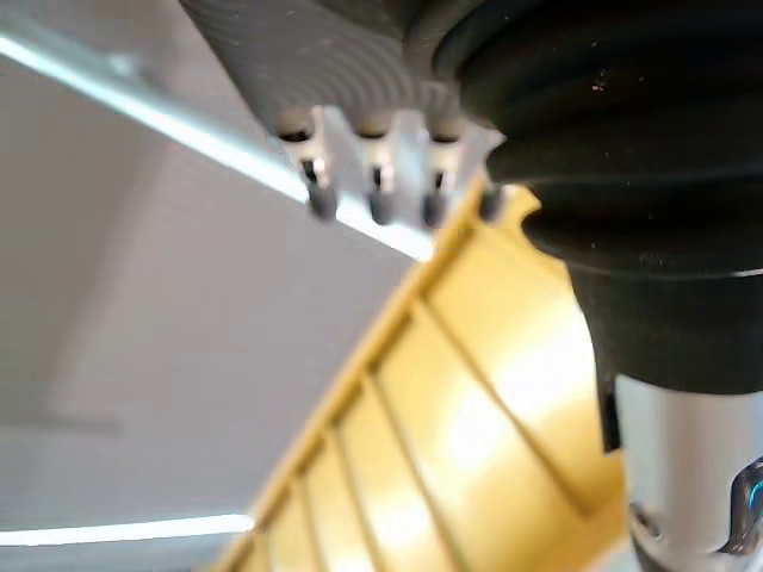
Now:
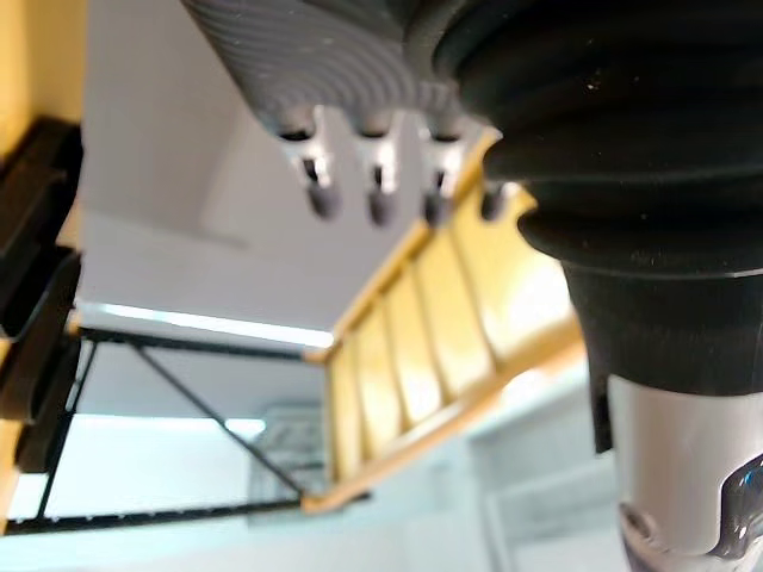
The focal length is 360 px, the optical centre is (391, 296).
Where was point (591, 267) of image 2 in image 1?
on the gripper
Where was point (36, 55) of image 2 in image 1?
out of view
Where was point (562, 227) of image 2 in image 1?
on the gripper
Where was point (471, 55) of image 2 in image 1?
on the gripper
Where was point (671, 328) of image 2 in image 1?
on the gripper
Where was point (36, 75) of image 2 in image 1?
out of view
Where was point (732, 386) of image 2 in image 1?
on the gripper
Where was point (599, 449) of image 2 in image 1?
on the gripper
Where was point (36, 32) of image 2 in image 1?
out of view
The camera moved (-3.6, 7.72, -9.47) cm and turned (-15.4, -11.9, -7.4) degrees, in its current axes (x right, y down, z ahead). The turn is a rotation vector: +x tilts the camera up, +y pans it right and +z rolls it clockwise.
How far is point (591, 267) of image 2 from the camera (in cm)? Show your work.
Match in image 1: it moves with the camera, so can't triangulate
Depth by eye ≈ 6.3 cm
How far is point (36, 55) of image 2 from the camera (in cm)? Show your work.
Match in image 1: out of view, so can't triangulate
Depth by eye ≈ 38.8 cm
